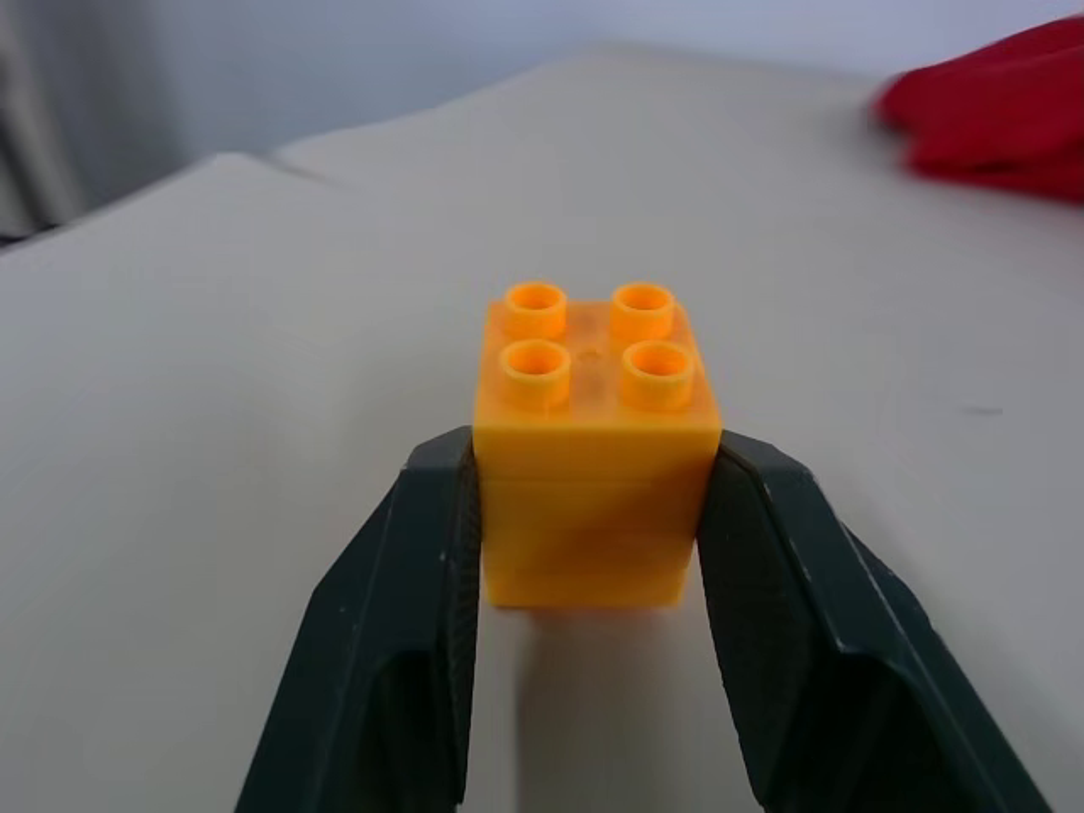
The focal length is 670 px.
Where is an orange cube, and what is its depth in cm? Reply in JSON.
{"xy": [597, 414], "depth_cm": 8.5}
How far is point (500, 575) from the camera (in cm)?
10.4
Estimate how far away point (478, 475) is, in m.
0.090
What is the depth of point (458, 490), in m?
0.076
